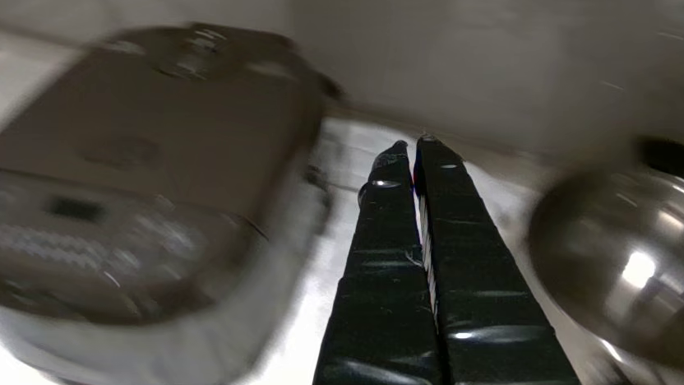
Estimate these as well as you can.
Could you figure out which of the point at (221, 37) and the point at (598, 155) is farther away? The point at (598, 155).
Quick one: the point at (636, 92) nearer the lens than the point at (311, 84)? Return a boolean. False
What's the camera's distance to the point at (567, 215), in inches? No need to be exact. 23 inches.
